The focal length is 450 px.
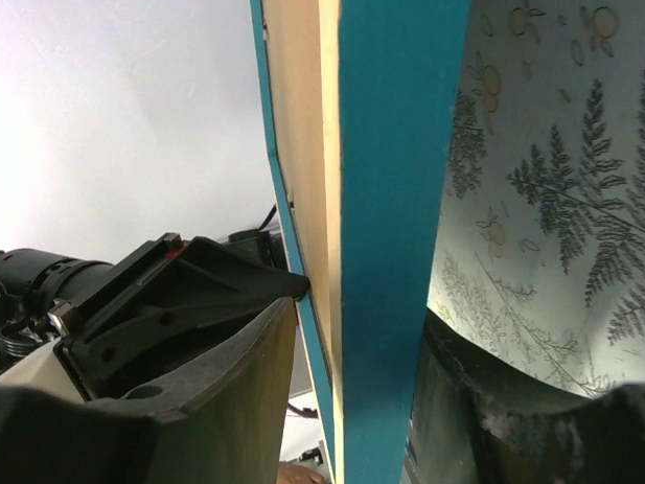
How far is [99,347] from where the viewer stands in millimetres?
227

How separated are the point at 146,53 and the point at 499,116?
0.68 metres

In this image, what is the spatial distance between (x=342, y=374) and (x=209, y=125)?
779 millimetres

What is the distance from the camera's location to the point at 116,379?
0.805ft

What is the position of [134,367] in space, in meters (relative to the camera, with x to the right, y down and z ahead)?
(-0.102, 0.068, 0.250)

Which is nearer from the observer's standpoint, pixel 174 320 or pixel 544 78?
pixel 544 78

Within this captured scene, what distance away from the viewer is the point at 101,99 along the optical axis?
733mm

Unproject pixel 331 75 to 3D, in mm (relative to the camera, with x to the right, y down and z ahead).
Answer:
(2, -26, 70)

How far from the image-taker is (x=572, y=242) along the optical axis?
137mm

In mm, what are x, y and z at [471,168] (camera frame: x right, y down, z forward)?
(63, -31, 187)

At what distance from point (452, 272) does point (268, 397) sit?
16.2cm

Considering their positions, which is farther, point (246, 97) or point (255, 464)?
point (246, 97)

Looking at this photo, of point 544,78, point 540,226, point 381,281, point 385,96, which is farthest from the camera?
point 540,226

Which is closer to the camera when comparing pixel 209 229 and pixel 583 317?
pixel 583 317

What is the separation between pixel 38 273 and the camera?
0.29 metres

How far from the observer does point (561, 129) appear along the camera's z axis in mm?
129

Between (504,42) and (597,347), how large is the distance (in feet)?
0.34

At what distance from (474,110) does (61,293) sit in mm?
252

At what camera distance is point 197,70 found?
741 mm

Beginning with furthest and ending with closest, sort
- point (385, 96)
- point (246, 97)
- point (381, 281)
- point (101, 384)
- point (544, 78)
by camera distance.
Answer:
point (246, 97), point (101, 384), point (544, 78), point (381, 281), point (385, 96)

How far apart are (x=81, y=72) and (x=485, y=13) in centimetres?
70.9

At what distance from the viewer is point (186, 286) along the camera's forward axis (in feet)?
0.90

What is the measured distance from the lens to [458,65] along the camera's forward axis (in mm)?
67
